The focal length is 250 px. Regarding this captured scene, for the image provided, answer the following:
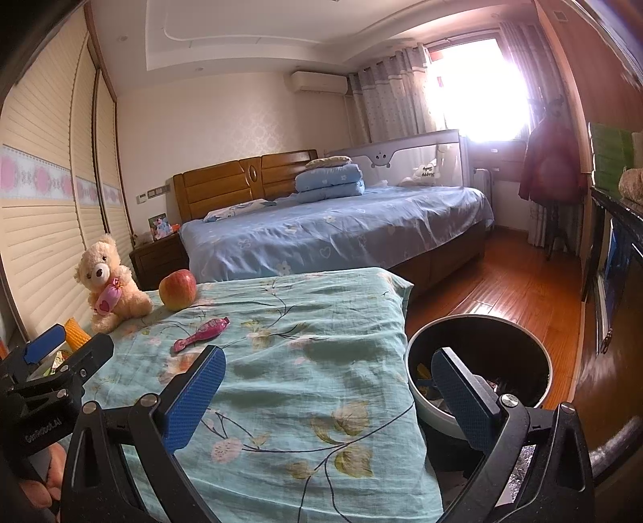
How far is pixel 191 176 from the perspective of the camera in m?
2.118

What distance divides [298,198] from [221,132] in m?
1.354

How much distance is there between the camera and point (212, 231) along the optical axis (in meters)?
1.116

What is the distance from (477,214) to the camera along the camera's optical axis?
1309 mm

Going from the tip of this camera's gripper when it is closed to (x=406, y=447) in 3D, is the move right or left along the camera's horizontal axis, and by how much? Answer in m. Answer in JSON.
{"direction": "right", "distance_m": 0.062}

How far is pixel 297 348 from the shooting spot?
296 millimetres

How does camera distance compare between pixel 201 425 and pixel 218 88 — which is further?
pixel 218 88

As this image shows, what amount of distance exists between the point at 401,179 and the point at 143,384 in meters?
2.329

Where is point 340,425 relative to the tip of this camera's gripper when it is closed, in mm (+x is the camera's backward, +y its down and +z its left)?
(-57, 92, -11)

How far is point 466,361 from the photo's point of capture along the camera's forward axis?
32.7 cm

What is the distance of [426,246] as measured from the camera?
1041mm

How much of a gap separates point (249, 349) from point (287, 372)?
0.078 metres

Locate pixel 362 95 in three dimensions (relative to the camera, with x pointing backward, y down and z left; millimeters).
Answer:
(-2686, -2458, -494)

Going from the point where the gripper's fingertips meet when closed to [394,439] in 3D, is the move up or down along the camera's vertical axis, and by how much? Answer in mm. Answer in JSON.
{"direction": "down", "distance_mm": 93}

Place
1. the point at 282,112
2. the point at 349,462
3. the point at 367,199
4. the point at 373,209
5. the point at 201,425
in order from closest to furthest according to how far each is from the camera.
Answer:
the point at 349,462 < the point at 201,425 < the point at 373,209 < the point at 367,199 < the point at 282,112

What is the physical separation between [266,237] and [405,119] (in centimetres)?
261.8

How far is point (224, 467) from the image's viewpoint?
15.1cm

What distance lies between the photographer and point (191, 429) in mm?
70

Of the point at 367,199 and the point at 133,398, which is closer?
the point at 133,398

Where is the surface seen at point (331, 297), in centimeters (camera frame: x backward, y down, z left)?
(-41.3, 3.5, -1.0)

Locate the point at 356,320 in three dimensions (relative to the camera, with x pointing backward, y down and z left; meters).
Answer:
(-0.339, 0.060, -0.042)

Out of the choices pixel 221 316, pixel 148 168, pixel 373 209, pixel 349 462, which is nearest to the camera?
pixel 349 462

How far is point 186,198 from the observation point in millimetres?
2129

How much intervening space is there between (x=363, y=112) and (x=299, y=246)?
3.026 metres

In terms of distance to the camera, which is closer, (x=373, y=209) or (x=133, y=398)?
(x=133, y=398)

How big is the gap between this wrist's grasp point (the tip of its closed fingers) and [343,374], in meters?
0.139

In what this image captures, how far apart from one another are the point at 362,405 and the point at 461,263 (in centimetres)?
141.4
